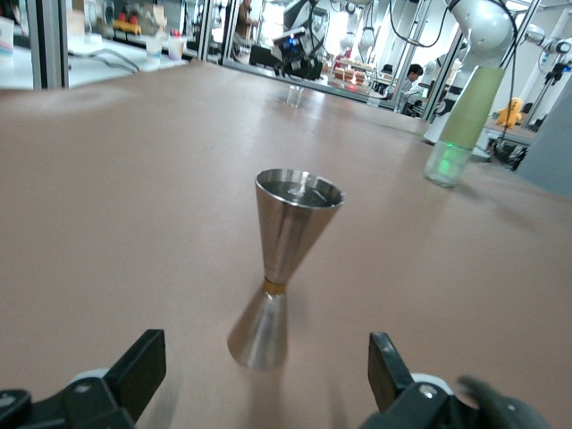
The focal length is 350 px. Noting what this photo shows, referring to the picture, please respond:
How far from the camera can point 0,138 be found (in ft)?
1.358

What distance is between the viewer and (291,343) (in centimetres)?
24.1

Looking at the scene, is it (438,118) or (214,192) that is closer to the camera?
(214,192)

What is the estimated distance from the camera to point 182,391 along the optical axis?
19.1cm

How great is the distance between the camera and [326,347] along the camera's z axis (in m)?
0.245

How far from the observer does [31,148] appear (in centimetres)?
40.9

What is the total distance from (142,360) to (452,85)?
4.090ft

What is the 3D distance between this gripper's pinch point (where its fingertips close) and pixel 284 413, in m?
0.056

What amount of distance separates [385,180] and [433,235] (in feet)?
0.645

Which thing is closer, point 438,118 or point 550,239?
point 550,239

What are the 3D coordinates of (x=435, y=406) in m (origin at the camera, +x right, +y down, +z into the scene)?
(0.042, 0.053, 0.098)

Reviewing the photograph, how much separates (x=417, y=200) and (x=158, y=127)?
466 mm

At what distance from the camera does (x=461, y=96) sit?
2.210ft

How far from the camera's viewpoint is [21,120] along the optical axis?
1.575ft

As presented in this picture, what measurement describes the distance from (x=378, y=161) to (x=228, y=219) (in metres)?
0.488

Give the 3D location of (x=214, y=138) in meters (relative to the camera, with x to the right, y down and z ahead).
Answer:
(-0.134, -0.142, 0.620)

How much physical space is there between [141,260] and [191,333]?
0.087 meters

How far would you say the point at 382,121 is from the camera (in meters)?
1.326

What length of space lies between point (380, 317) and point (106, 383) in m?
0.224

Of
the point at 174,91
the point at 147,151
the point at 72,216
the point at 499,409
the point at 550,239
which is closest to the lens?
the point at 499,409

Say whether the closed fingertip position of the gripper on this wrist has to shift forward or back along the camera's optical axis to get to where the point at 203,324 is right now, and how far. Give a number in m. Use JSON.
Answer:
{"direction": "forward", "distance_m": 0.072}

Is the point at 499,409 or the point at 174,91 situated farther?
the point at 174,91

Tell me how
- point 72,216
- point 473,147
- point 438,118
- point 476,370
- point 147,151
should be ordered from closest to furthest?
1. point 476,370
2. point 72,216
3. point 147,151
4. point 473,147
5. point 438,118

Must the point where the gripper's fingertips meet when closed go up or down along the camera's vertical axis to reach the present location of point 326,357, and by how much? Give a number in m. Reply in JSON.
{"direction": "down", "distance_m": 0.033}

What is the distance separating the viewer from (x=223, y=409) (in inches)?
7.36

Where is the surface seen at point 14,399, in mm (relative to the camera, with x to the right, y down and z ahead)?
(-80, 53, 101)

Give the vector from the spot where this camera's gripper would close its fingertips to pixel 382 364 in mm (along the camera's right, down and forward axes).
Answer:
(44, -10, -40)
